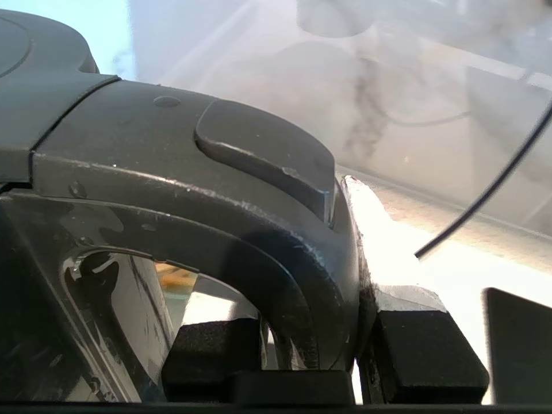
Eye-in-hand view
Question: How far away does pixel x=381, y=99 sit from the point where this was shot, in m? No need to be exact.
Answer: Approx. 0.40m

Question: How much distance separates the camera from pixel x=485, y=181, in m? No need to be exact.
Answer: Approx. 0.43m

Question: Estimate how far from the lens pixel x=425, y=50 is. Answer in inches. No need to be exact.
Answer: Approx. 14in

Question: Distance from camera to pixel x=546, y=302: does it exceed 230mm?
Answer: Yes

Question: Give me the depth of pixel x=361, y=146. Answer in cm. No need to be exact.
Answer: Approx. 44cm

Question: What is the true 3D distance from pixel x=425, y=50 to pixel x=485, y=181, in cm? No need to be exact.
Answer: Approx. 17cm

